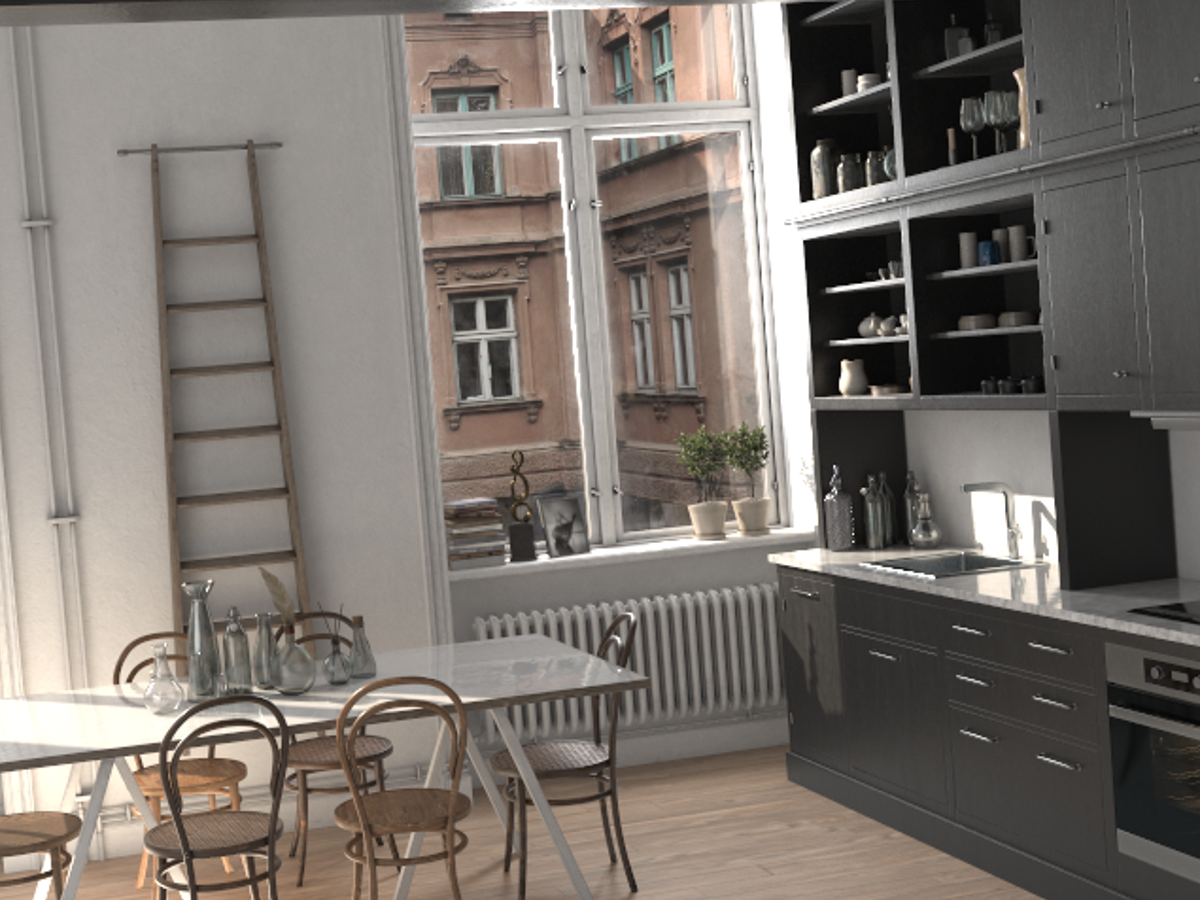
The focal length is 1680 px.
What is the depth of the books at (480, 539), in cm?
734.1
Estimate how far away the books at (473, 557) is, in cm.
732.5
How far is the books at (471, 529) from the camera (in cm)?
734.3
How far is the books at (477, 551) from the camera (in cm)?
732.5
